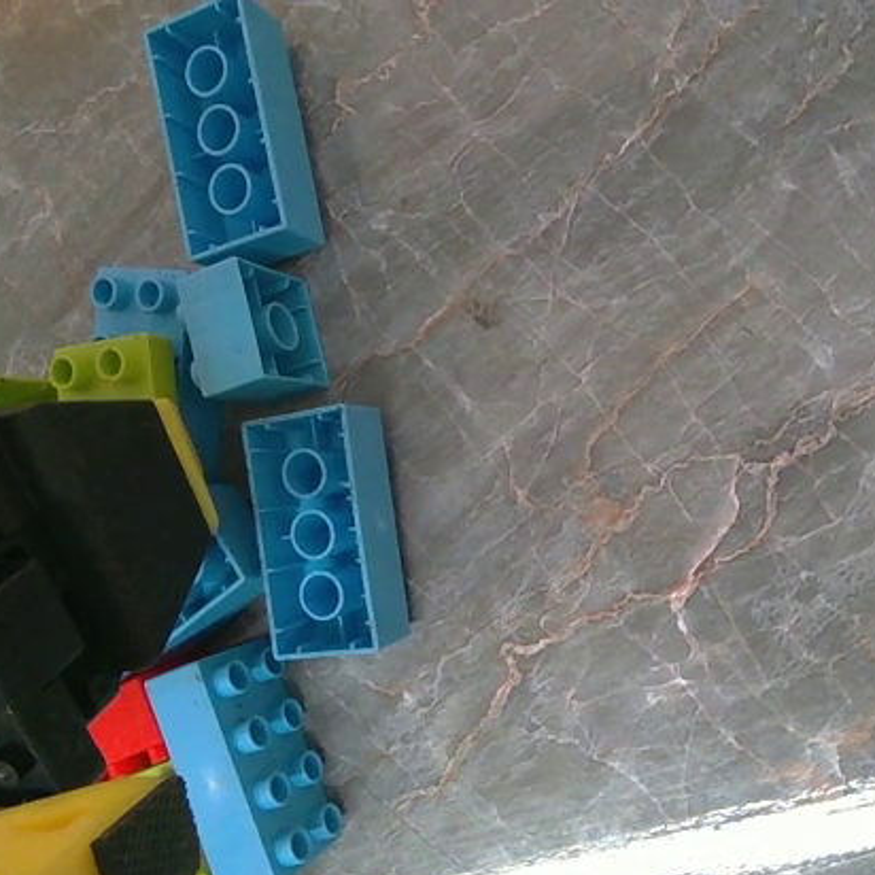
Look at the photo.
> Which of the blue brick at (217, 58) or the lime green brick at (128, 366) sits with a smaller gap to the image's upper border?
The blue brick.
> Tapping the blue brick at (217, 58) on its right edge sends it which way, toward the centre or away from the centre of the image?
Away from the centre.
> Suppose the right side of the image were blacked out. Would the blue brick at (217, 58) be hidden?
No.
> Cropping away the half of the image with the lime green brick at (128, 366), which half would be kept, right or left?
Right.
